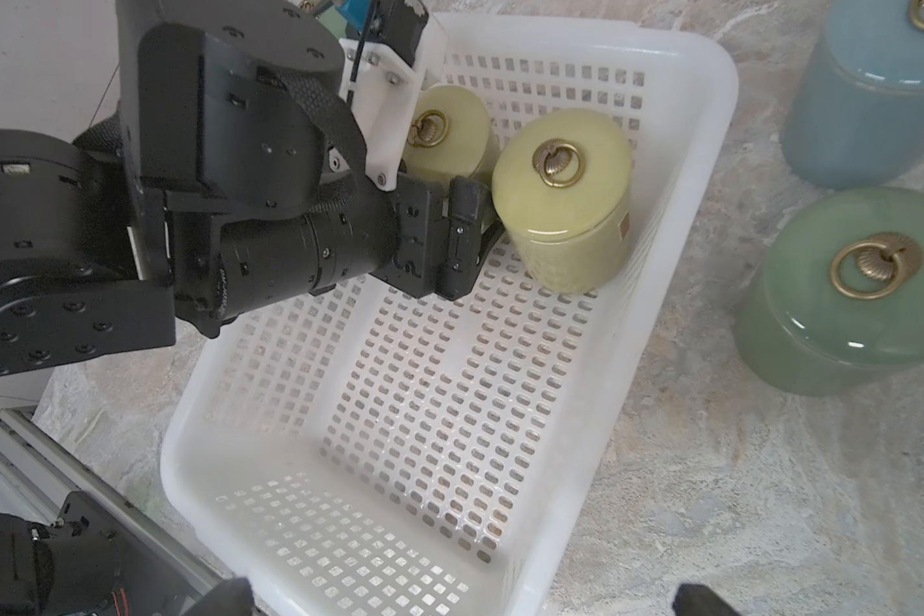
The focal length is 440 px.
| the green canister at (873, 284) distance from fingertips | 21.4 centimetres. |
| the white perforated basket at (390, 434) left-right relation to gripper | Left. |
| remaining stroke from the jaw tips to the white perforated basket at (390, 434) | 23.3 centimetres. |
